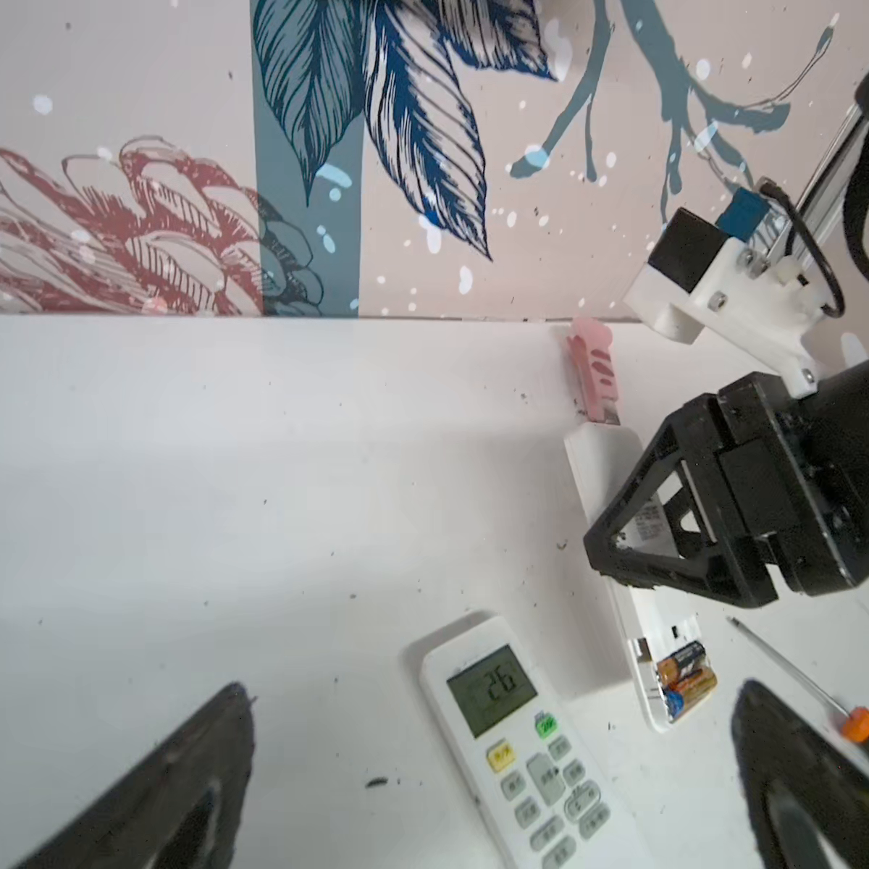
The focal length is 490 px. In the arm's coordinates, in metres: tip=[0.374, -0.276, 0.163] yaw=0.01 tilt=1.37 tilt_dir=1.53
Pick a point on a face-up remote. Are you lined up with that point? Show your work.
Face-up remote: pixel (552, 809)
Where the gripper would land if lowered vertically: below the picture
Offset right in the picture ≈ 0.065 m
Offset up in the picture ≈ 0.024 m
Picture right, in the arm's axes = (cos(yaw), sin(yaw)) = (cos(0.01), sin(0.01)) = (1.000, 0.010)
Picture up, in the arm's axes = (-sin(yaw), cos(yaw)) = (-0.010, 1.000)
Move = offset right × picture right + offset up × picture up = 0.065 × (1.000, 0.010) + 0.024 × (-0.010, 1.000) = (0.065, 0.025) m
Goal = tip + move = (0.374, -0.276) + (0.065, 0.025) = (0.439, -0.251) m
Distance to move = √(0.065² + 0.025²) = 0.070 m
Lined up (within 0.02 m)? 0.070 ≥ 0.02, so no
